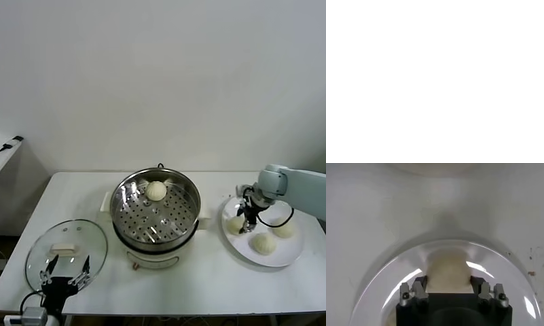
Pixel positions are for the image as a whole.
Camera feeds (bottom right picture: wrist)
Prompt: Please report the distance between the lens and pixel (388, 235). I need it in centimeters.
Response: The camera is 25.2 centimeters from pixel (388, 235).

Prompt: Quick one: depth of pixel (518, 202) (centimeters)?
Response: Around 26.7 centimeters.

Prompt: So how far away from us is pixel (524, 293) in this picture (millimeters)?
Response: That's 235 millimeters.

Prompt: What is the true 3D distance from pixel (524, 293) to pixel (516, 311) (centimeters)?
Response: The distance is about 3.4 centimeters.

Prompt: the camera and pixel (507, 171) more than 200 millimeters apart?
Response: yes

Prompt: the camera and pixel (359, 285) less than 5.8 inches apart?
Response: no

